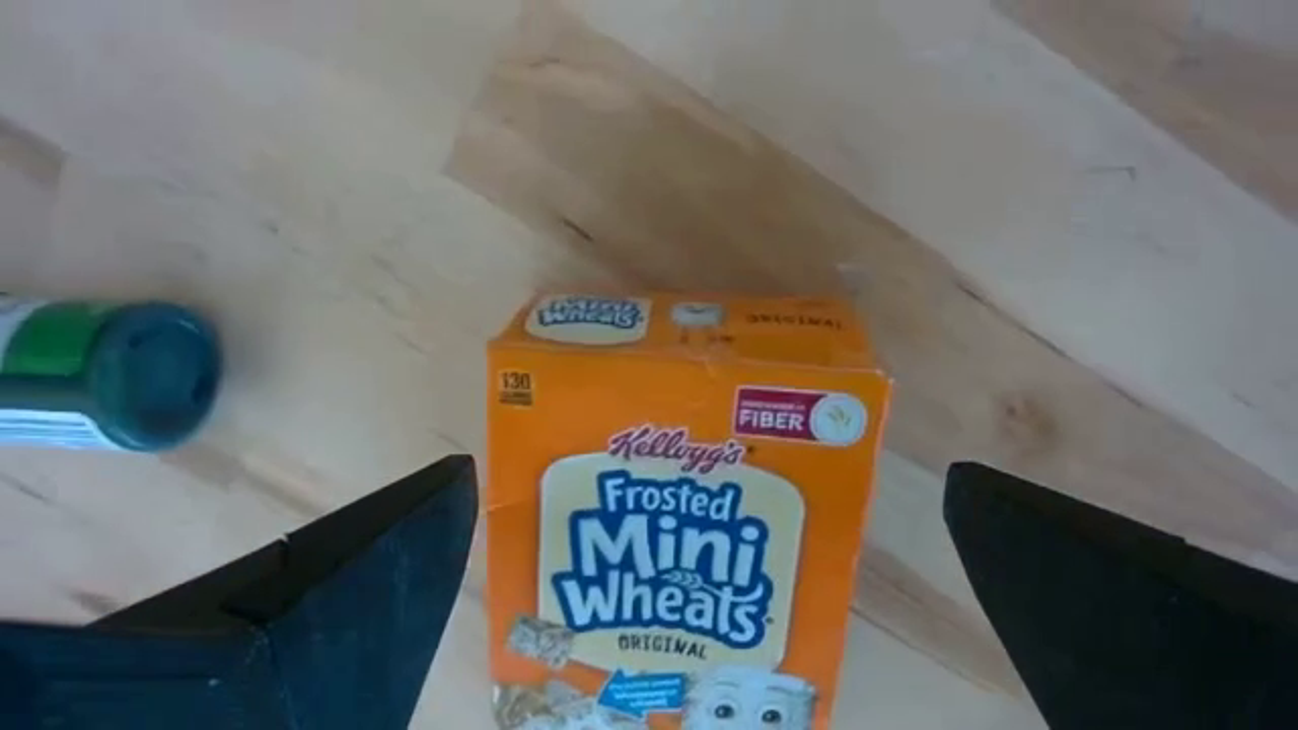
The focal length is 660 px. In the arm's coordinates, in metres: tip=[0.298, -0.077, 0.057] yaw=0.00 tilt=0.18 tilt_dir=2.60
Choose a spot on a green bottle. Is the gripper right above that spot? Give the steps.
Green bottle: pixel (110, 366)
Where the gripper would land: (719, 462)
Error right in the picture ~ -0.128 m
Error up in the picture ~ 0.014 m
Picture right, in the arm's axes = (cos(yaw), sin(yaw)) = (cos(0.00), sin(0.00)) = (1.000, 0.000)
Picture up, in the arm's axes = (-sin(yaw), cos(yaw)) = (0.000, 1.000)
Move = error right * picture right + error up * picture up = -0.128 * (1.000, 0.000) + 0.014 * (0.000, 1.000) = (-0.128, 0.014) m
Target = tip + move = (0.298, -0.077) + (-0.128, 0.014) = (0.170, -0.063) m
Distance to move = sqrt((-0.128)**2 + 0.014**2) = 0.129 m
Lined up (within 0.02 m)? 0.129 >= 0.02, so no
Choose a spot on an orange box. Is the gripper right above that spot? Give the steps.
Orange box: pixel (686, 408)
Where the gripper would land: (719, 462)
Error right in the picture ~ -0.006 m
Error up in the picture ~ 0.010 m
Picture right, in the arm's axes = (cos(yaw), sin(yaw)) = (cos(0.00), sin(0.00)) = (1.000, 0.000)
Picture up, in the arm's axes = (-sin(yaw), cos(yaw)) = (0.000, 1.000)
Move = error right * picture right + error up * picture up = -0.006 * (1.000, 0.000) + 0.010 * (0.000, 1.000) = (-0.006, 0.010) m
Target = tip + move = (0.298, -0.077) + (-0.006, 0.010) = (0.292, -0.067) m
Distance to move = sqrt((-0.006)**2 + 0.010**2) = 0.012 m
Lined up (within 0.02 m)? 0.012 < 0.02, so yes
